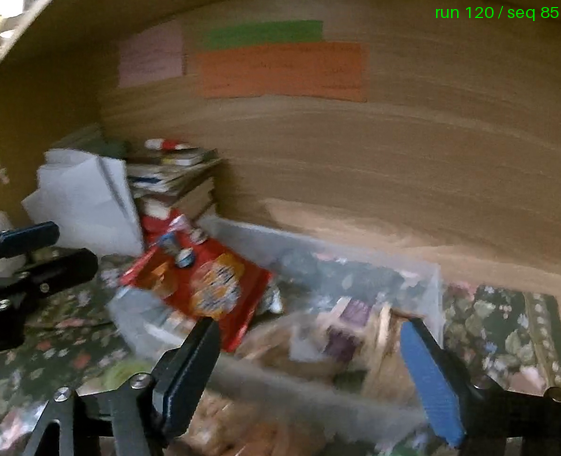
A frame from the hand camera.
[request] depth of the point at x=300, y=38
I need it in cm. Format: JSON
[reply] {"answer_cm": 25.7}
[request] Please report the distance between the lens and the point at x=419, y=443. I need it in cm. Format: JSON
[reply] {"answer_cm": 14.1}
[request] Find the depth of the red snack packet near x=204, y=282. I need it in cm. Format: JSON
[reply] {"answer_cm": 24.1}
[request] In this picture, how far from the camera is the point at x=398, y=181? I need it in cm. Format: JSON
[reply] {"answer_cm": 30.1}
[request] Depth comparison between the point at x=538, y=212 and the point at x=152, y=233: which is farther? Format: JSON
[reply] {"answer": "point at x=152, y=233"}
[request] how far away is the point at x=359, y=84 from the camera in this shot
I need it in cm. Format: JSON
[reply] {"answer_cm": 26.2}
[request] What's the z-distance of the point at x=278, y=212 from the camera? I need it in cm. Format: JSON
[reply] {"answer_cm": 38.9}
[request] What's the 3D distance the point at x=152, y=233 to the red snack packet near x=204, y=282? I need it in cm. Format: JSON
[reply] {"answer_cm": 15.4}
